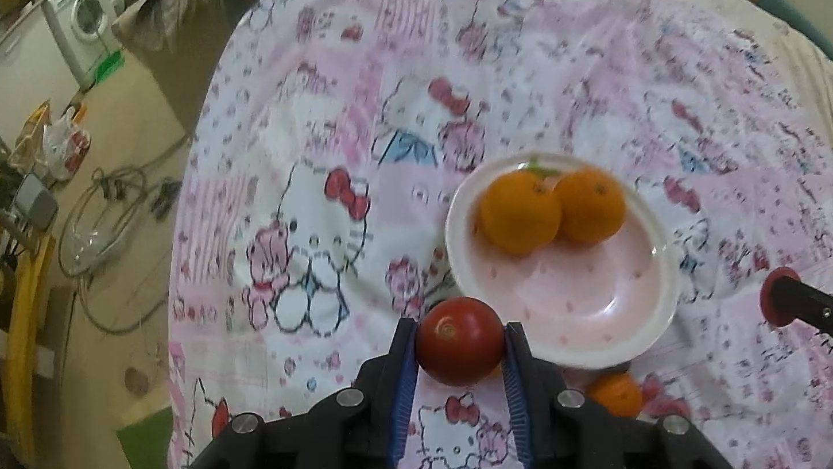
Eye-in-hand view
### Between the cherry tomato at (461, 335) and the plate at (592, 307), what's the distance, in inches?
roughly 7.4 inches

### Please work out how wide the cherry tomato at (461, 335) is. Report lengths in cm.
Something like 2.8 centimetres.

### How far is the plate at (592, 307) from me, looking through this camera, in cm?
The camera is 26.0 centimetres from the plate at (592, 307).

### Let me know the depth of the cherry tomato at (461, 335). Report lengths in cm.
Its depth is about 10.4 centimetres.

